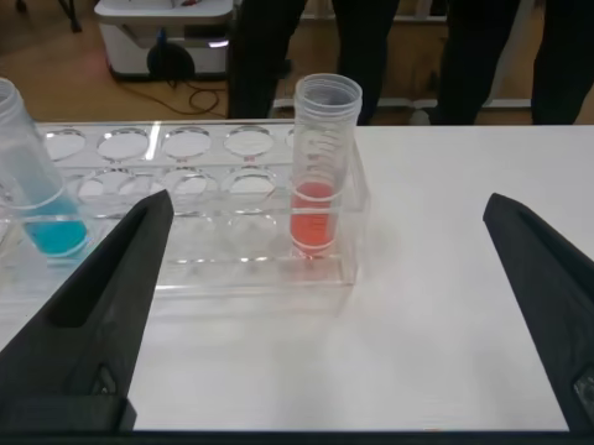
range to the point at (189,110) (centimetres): 165.1
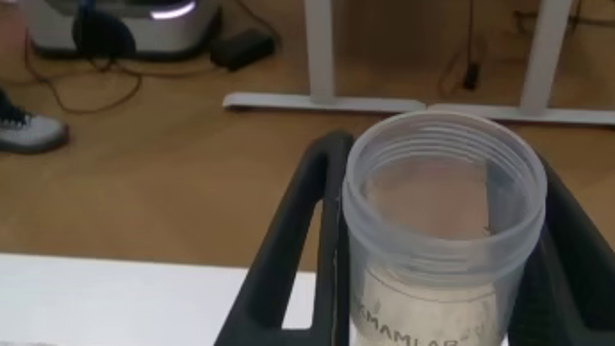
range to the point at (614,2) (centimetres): 216.1
